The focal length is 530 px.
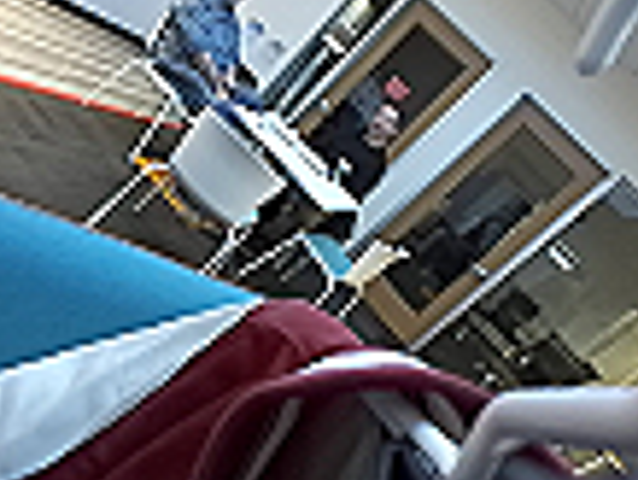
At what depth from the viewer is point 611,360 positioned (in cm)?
418.2

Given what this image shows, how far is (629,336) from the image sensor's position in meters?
4.147

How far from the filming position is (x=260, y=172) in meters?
2.309

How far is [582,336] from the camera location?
4.256 m

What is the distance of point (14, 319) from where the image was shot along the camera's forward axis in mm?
794

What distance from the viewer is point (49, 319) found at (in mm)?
825

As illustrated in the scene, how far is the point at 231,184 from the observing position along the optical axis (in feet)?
7.661

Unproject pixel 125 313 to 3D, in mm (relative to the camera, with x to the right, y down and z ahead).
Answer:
(-330, 125, 902)

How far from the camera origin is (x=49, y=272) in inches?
31.70

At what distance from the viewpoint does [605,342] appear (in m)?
4.202
